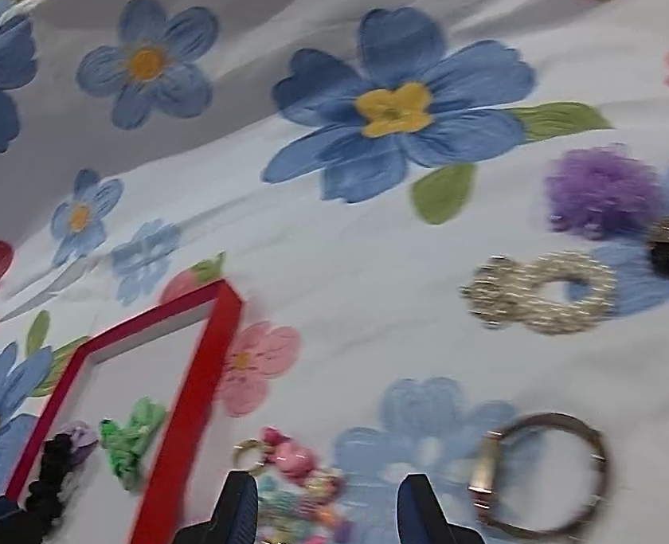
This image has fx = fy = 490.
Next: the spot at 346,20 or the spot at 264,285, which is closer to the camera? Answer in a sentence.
Looking at the spot at 346,20 and the spot at 264,285, what sits nearer the lens is the spot at 264,285.

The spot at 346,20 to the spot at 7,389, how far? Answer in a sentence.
The actual distance between the spot at 346,20 and the spot at 7,389 is close to 583 mm.

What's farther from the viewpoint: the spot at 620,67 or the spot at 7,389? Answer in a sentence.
Between the spot at 620,67 and the spot at 7,389, the object deeper in the scene is the spot at 7,389.

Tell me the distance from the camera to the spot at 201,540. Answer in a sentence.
The estimated depth of the spot at 201,540 from the camera is 85 mm.

